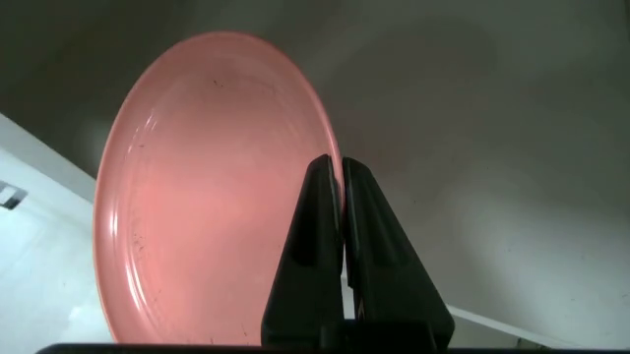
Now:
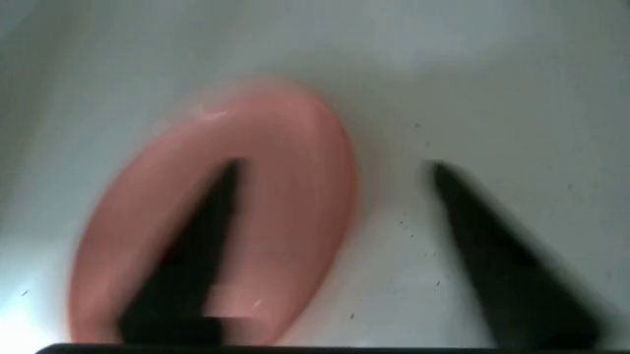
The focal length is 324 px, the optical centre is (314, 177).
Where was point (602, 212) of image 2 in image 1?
[572, 169]
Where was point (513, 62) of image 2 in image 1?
[543, 78]
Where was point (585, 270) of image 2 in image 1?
[553, 194]
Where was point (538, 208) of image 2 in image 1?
[536, 162]
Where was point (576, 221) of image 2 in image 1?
[555, 171]
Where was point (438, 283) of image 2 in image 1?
[468, 191]
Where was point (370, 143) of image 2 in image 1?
[437, 111]
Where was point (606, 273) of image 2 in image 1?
[564, 197]
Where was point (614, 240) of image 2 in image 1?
[573, 182]
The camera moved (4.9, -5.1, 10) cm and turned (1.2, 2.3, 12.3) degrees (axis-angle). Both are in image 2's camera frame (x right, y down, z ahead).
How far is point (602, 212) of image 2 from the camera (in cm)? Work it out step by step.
In image 1: (572, 169)
Lens distortion: small
With the camera's turn undone = (572, 169) rotated by (-1.2, -2.3, -12.3) degrees = (544, 124)
Shift in y = 124 - 212 = -88 px
Pixels from centre = 124 - 177 = -53 px
Depth = (focal length * move down - pixels from centre * move ahead) / shift = (324 * (-5.1) - (-53) * 10) / (-88) = (-1652.4 - (-530)) / (-88) = -1122.4 / (-88) = 12.8 cm
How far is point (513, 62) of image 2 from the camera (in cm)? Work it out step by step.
In image 1: (543, 78)
Lens distortion: small
With the camera's turn undone = (543, 78) rotated by (-1.2, -2.3, -12.3) degrees = (498, 44)
Shift in y = 44 - 62 = -18 px
Pixels from centre = 44 - 177 = -133 px
Depth = (focal length * move down - pixels from centre * move ahead) / shift = (324 * (-5.1) - (-133) * 10) / (-18) = (-1652.4 - (-1330)) / (-18) = -322.4 / (-18) = 17.9 cm
